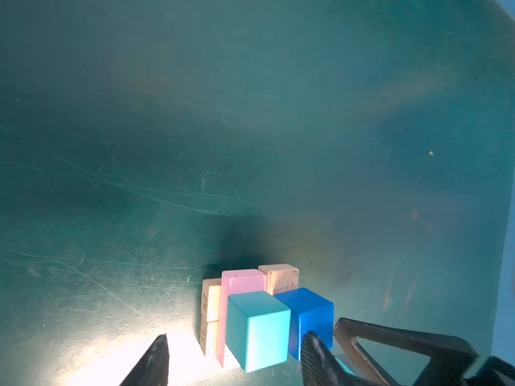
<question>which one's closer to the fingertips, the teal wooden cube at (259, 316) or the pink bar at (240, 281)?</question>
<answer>the teal wooden cube</answer>
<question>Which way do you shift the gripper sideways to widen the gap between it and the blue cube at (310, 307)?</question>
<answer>left</answer>
